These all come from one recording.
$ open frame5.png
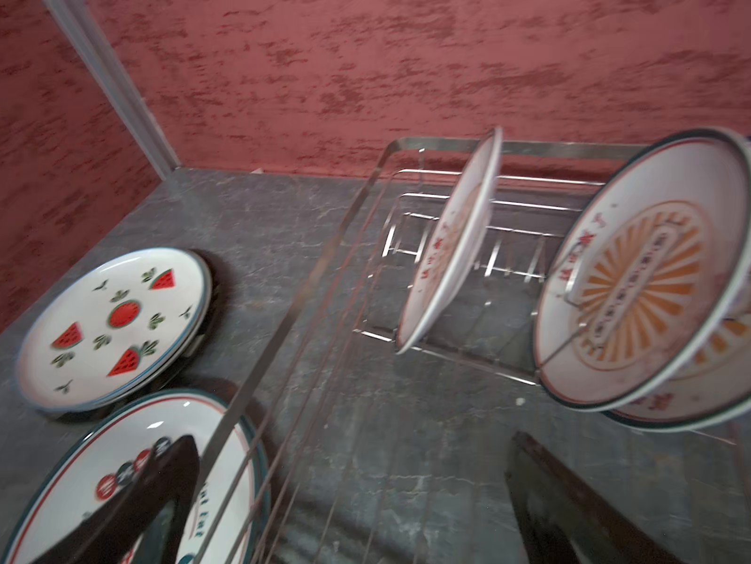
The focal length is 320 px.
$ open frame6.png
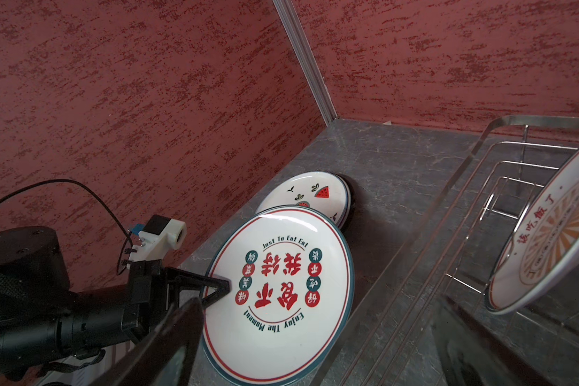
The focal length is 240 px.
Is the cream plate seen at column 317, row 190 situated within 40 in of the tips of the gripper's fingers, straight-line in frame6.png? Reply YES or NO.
YES
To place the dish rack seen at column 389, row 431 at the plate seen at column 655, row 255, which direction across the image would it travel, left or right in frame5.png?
right
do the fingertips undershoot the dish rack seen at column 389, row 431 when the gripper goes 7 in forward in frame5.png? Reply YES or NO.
NO
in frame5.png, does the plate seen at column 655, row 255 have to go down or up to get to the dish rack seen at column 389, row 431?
down
